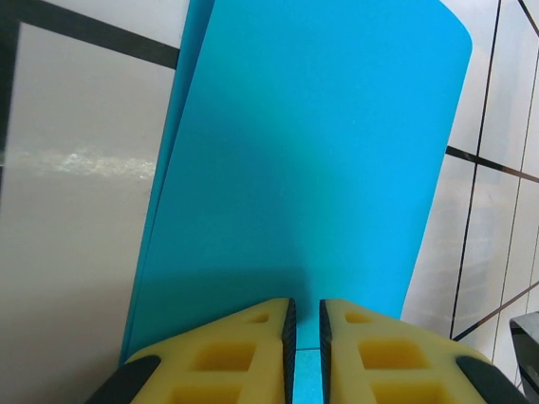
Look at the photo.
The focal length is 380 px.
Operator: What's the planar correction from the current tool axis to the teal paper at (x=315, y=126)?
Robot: 0.2 cm to the right; 4.1 cm up
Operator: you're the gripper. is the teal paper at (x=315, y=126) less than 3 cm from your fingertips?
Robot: No
